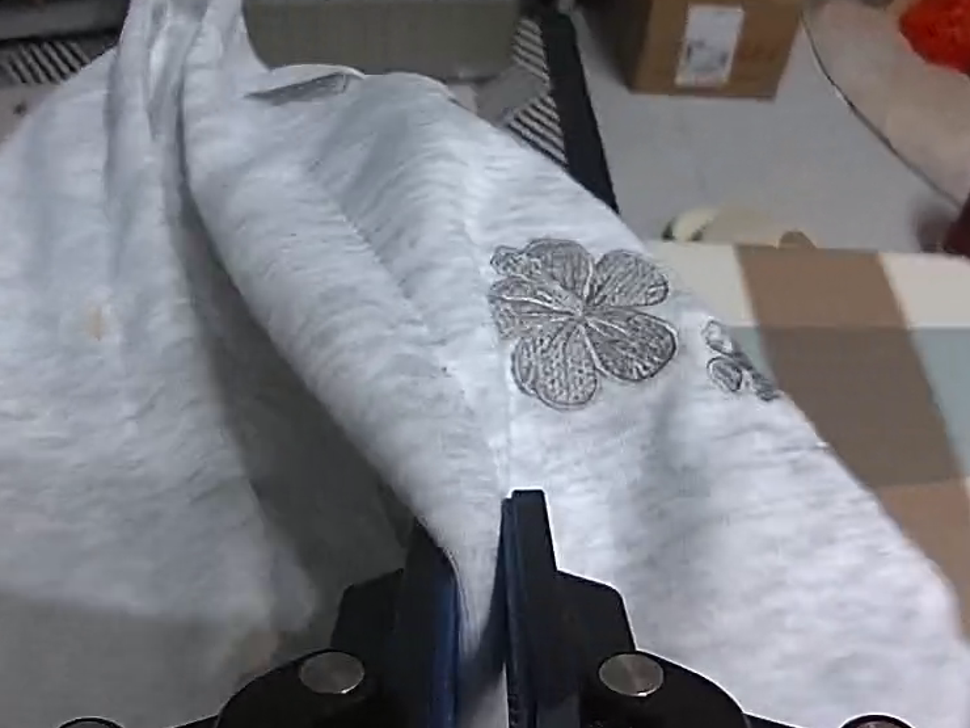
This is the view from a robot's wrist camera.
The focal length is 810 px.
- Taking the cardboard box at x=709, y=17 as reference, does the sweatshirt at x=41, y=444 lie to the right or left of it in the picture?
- left
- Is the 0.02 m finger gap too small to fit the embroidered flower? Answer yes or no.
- yes
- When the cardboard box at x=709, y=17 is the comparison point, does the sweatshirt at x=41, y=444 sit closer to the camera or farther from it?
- closer
